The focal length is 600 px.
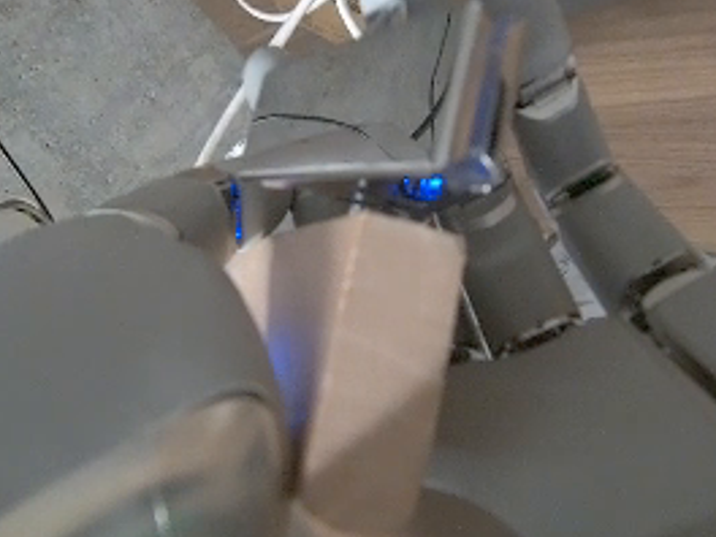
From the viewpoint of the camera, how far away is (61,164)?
807 mm

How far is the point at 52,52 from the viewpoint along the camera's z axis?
78.4 centimetres

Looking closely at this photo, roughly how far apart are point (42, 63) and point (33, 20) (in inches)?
2.03

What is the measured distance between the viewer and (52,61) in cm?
78.6

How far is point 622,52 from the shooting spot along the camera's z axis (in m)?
0.416

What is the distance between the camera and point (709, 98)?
39.9 centimetres

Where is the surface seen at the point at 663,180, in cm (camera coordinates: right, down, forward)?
(25.6, -6.9, 49.8)

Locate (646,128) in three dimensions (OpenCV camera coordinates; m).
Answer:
(0.226, -0.102, 0.461)

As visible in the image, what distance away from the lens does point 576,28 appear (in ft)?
1.395

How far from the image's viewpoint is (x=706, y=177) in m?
0.462

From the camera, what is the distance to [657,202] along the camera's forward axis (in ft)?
1.725

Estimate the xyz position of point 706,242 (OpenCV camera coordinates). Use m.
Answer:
(0.309, -0.023, 0.530)

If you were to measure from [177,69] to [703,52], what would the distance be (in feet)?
2.301

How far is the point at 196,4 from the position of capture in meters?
0.850
